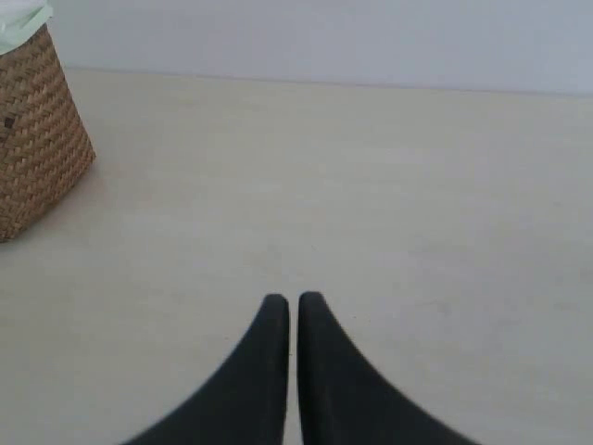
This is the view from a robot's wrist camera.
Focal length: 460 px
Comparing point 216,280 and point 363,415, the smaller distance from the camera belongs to point 363,415.
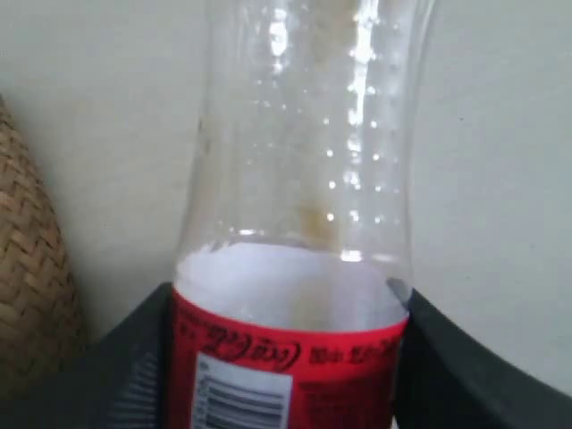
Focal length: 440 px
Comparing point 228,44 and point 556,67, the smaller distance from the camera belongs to point 556,67.
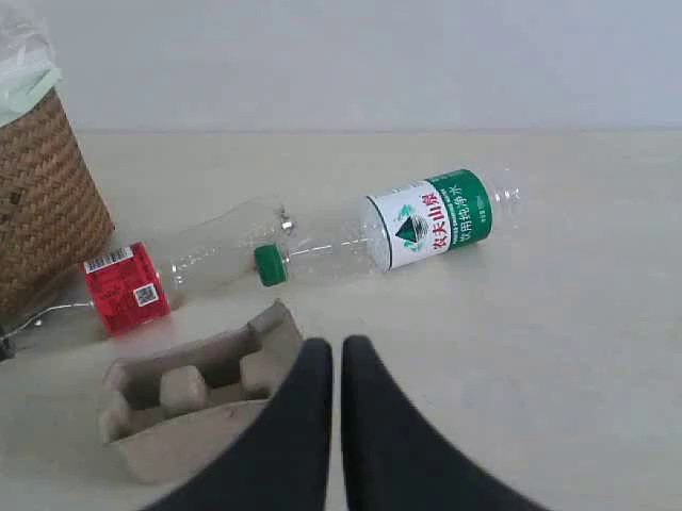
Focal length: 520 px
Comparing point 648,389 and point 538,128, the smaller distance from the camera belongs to point 648,389.
